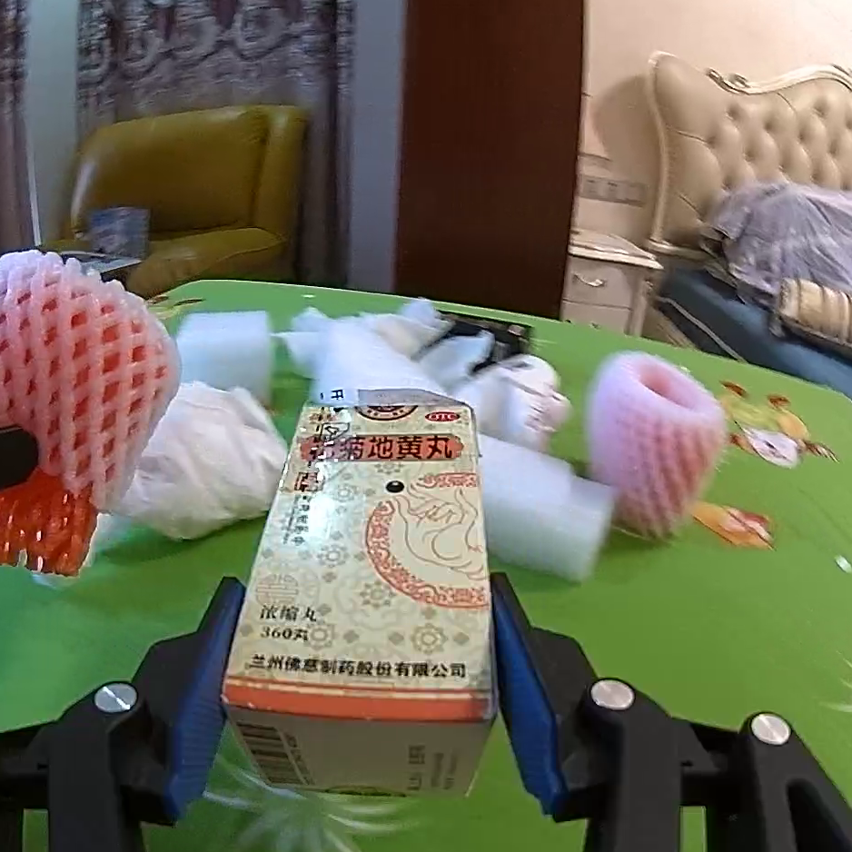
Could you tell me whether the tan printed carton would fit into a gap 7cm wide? Yes.
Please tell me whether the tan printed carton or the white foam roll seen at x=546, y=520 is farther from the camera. white foam roll
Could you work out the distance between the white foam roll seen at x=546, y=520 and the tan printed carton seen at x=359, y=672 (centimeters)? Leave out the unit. 15.6
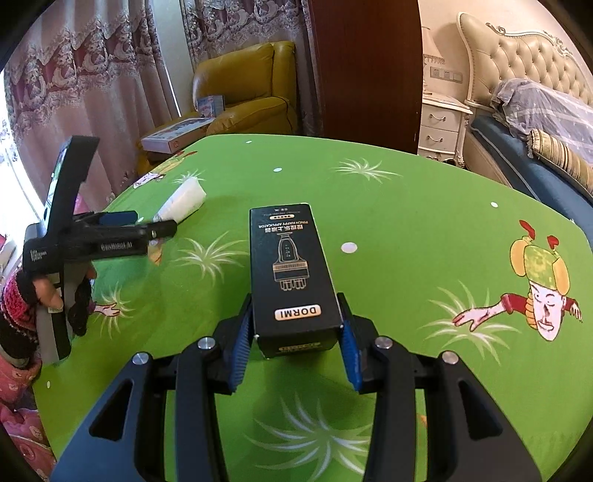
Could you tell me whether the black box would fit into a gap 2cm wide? No.
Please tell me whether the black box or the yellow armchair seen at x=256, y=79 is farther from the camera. yellow armchair
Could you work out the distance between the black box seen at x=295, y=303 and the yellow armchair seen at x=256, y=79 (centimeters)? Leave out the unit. 150.2
